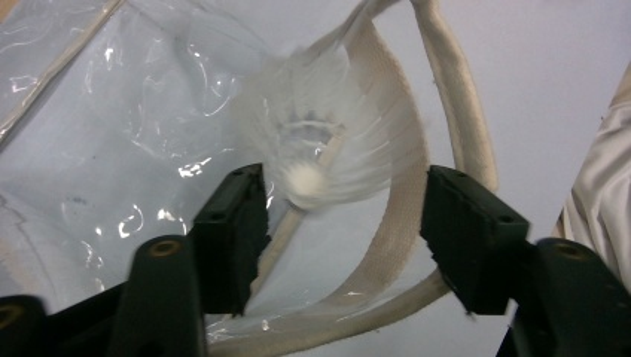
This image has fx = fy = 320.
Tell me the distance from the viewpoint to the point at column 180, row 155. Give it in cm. The depth is 27 centimeters.
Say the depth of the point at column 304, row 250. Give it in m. Around 0.26 meters.
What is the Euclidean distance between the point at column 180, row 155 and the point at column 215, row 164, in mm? The distance is about 29 millimeters.
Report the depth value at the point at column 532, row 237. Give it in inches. Depth: 10 inches.
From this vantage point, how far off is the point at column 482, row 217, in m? I'd estimate 0.07 meters.
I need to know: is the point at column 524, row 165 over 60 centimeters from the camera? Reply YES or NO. NO
